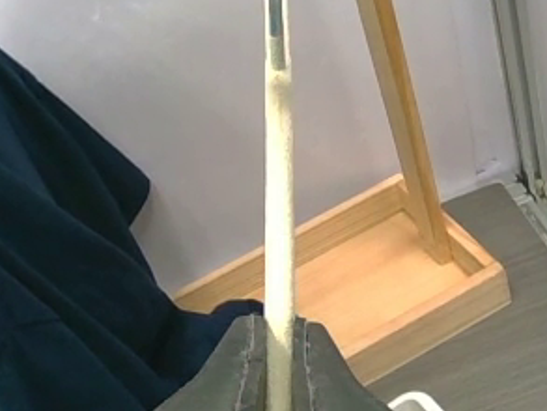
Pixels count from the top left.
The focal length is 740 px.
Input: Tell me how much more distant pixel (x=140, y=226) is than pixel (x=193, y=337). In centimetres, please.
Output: Approx. 22.3 cm.
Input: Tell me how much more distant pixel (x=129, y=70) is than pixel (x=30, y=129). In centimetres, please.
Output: Approx. 11.6 cm.
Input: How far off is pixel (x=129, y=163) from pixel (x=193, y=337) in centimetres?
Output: Approx. 25.5 cm.
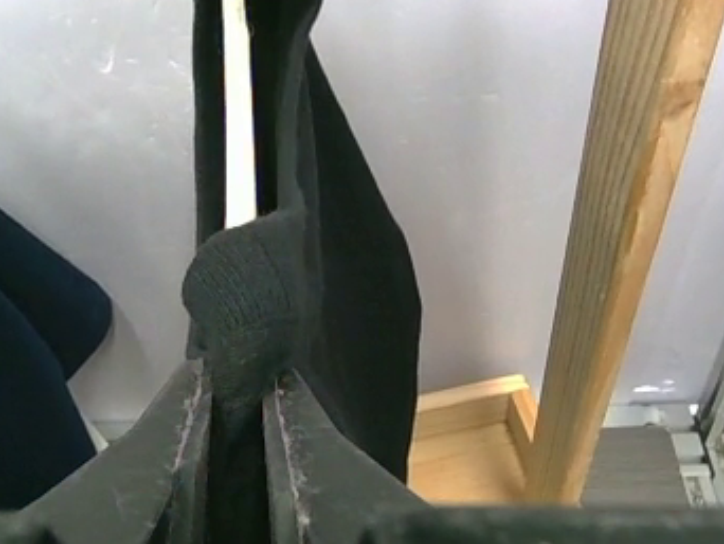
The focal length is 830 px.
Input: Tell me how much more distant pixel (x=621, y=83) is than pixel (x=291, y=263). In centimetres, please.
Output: Approx. 18.1 cm.
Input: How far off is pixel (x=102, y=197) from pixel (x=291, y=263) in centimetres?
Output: Approx. 46.8 cm.
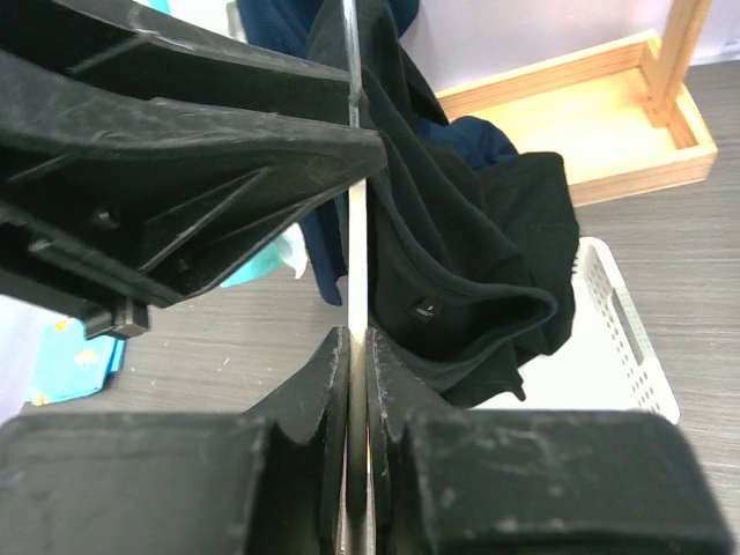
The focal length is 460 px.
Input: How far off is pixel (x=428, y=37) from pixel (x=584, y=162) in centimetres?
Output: Approx. 31.9 cm.
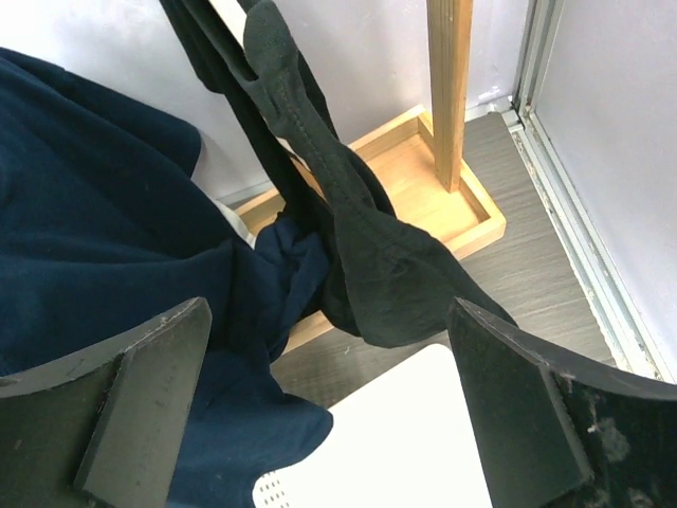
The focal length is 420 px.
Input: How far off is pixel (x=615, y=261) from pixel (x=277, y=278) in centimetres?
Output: Approx. 46.4 cm.
